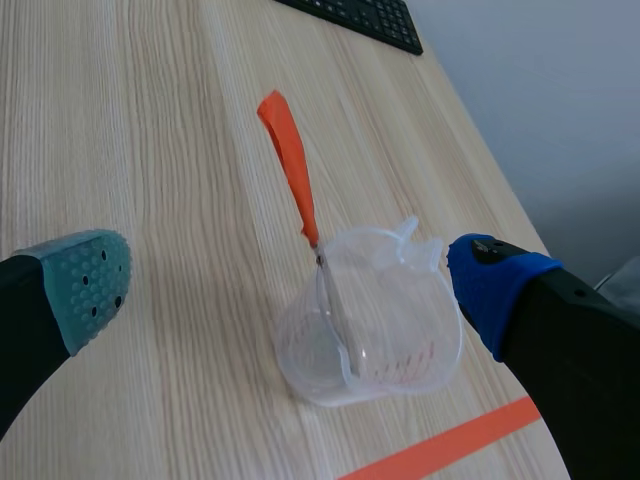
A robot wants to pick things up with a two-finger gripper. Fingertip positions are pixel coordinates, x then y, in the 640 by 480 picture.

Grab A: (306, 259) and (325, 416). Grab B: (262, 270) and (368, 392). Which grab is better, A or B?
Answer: A

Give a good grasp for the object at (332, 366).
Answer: [[264, 332], [352, 305]]

